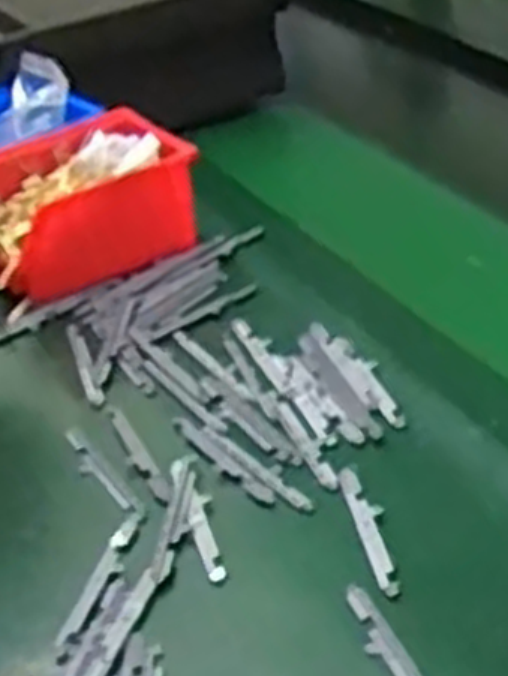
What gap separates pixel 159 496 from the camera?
0.580 meters

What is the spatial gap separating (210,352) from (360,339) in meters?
0.090

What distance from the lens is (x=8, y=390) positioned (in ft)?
2.327

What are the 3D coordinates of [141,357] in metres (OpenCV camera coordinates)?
(-0.068, 0.012, 0.700)

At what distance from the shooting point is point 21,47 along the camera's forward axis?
0.882 m

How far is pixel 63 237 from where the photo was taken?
76.6cm

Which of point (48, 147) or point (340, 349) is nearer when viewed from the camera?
point (340, 349)

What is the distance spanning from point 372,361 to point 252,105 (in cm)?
41.4

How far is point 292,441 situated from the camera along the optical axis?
610 millimetres

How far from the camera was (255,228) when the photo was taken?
81.8 centimetres

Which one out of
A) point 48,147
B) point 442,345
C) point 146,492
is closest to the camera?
point 146,492

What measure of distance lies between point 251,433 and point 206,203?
0.763 feet

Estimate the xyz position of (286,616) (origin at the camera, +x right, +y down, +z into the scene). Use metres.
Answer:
(0.015, 0.125, 0.503)

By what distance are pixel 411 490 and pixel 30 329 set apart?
0.297m

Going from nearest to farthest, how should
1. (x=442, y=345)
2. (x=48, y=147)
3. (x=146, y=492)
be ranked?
(x=146, y=492) < (x=442, y=345) < (x=48, y=147)

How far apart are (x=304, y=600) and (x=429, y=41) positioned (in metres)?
0.699

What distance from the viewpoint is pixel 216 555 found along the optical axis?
540 mm

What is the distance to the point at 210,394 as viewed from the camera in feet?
2.159

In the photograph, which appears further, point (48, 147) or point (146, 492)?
point (48, 147)

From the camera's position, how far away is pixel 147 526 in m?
0.561

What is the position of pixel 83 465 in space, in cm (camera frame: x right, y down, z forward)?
(-9.2, 6.8, 61.4)

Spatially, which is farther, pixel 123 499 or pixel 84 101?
pixel 84 101

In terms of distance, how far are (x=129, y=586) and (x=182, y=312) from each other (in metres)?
0.253
